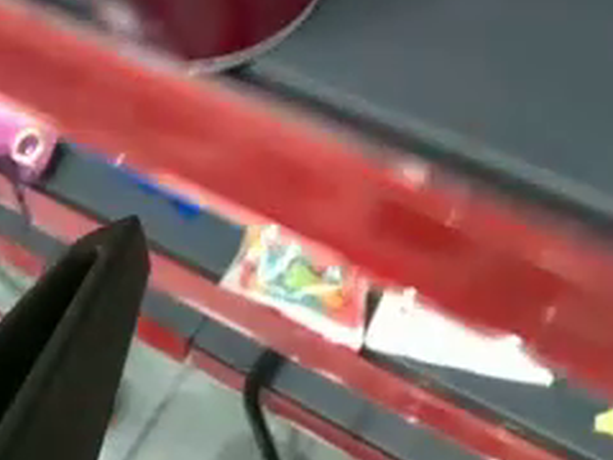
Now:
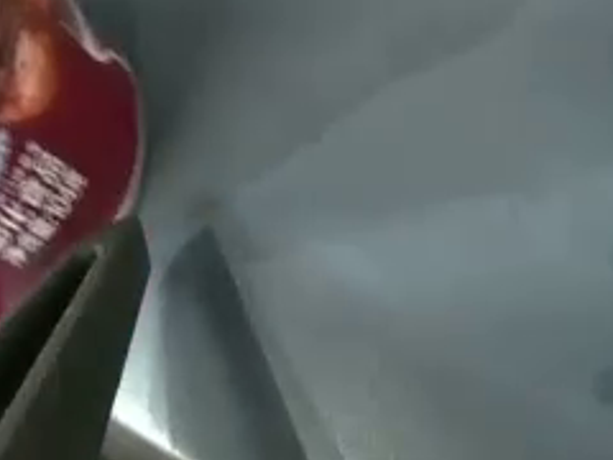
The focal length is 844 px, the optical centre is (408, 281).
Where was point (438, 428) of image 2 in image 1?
[457, 47]
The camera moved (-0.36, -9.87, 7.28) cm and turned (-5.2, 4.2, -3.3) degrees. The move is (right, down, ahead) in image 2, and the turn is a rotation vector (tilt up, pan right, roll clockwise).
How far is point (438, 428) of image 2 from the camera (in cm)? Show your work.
In image 1: (457, 47)
Lens distortion: small
With the camera's turn undone = (457, 47) rotated by (5.2, -4.2, 3.3) degrees = (412, -36)
Shift in y = -36 - 428 = -464 px
Pixels from centre = -36 - 281 = -317 px
Depth = (focal length × move down - pixels from centre × move ahead) / shift = (844 × (-9.87) - (-317) × 7.28) / (-464) = (-8330.28 - (-2307.76)) / (-464) = -6022.52 / (-464) = 13.0 cm
